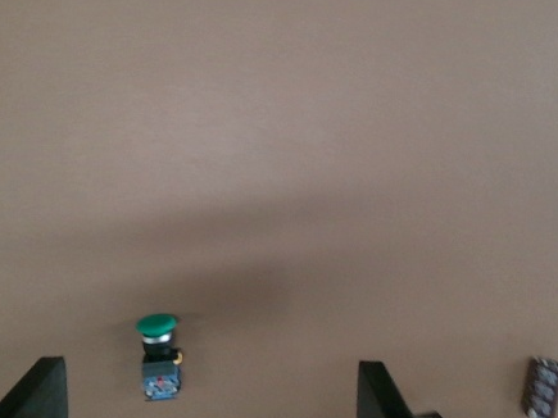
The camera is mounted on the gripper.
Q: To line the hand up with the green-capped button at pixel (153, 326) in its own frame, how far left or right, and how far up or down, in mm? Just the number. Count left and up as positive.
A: 81, -107
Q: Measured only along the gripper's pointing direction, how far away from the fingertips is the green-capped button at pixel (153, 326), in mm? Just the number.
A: 312
